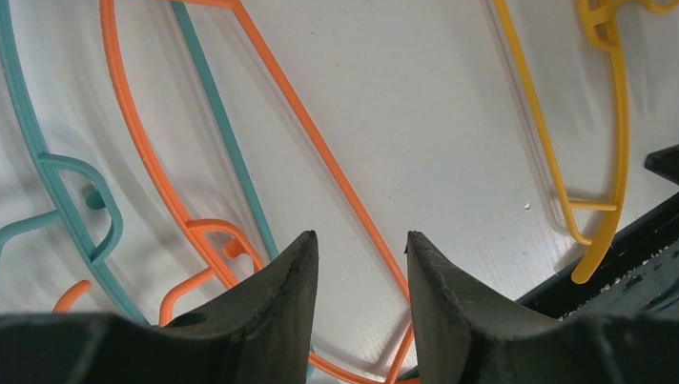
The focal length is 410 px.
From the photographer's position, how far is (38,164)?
0.735ft

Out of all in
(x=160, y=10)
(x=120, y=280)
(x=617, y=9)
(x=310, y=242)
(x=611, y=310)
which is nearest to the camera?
(x=310, y=242)

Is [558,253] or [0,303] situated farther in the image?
[558,253]

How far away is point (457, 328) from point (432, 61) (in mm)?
241

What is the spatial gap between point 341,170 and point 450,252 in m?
0.108

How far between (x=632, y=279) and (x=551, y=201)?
126 millimetres

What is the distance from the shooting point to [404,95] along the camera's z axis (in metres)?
0.276

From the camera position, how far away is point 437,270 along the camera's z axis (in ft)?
0.334

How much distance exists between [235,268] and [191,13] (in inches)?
6.10

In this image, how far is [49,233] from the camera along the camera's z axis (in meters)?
0.242

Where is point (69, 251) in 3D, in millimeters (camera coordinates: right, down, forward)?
(-156, 34, 246)

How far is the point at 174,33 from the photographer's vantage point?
0.779ft

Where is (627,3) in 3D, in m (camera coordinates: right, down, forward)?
(0.225, -0.147, 0.302)

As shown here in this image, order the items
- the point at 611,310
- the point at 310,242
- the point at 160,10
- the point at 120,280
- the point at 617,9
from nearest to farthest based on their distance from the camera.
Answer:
the point at 310,242 → the point at 160,10 → the point at 120,280 → the point at 617,9 → the point at 611,310

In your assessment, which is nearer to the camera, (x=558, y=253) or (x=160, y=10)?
(x=160, y=10)

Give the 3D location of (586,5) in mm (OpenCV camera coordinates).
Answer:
(181, -137, 287)

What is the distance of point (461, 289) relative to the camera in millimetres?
90

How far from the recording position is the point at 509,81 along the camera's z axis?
0.957ft

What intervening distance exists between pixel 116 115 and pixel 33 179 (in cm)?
5.6

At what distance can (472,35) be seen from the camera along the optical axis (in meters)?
0.278

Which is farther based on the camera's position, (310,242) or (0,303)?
(0,303)

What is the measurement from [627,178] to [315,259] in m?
0.310

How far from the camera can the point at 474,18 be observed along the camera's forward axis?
27.6cm
